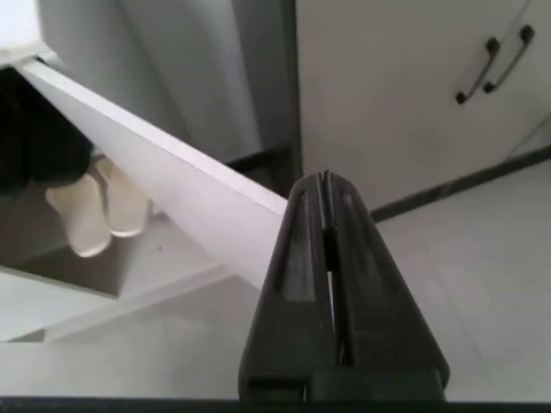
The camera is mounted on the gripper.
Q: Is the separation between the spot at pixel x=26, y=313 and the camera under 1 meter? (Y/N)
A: Y
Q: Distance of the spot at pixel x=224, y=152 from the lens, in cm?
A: 104.0 centimeters
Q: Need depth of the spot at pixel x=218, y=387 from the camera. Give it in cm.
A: 96.4 centimeters
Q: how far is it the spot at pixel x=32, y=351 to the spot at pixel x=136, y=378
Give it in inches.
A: 12.8 inches
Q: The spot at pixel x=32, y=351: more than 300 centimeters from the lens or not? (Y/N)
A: N
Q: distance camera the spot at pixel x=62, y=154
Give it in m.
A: 0.499 meters
